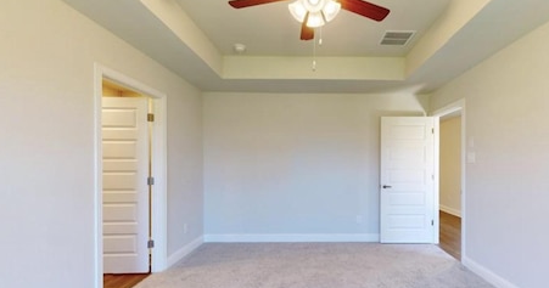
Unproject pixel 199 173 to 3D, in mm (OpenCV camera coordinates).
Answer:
(-1092, 451, 4973)

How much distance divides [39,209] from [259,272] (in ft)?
7.14

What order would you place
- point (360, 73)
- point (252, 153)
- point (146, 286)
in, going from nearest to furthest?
point (146, 286), point (360, 73), point (252, 153)

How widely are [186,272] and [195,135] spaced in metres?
1.97

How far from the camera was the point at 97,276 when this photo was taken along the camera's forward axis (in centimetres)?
274

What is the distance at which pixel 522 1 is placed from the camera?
2.01m

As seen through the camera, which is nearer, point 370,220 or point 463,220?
point 463,220

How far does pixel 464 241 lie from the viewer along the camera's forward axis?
3.59 m

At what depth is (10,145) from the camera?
2.08 metres

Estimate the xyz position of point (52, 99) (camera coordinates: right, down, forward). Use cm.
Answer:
(-146, -30, 238)

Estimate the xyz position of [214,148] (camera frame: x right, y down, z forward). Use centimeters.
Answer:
(-89, 9, 517)

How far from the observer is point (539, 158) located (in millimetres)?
2358

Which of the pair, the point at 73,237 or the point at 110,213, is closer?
the point at 73,237

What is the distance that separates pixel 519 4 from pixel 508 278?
2441mm

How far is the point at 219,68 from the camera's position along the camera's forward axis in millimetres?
4237

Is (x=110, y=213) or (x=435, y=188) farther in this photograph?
(x=435, y=188)

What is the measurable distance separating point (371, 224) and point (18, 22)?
14.9 feet

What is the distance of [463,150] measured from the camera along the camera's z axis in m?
3.67

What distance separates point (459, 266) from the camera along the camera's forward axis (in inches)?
138

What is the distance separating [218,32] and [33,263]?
8.38 ft

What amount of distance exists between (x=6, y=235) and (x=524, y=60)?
3995mm

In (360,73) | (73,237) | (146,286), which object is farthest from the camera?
(360,73)

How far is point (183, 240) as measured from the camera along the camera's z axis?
4408 mm
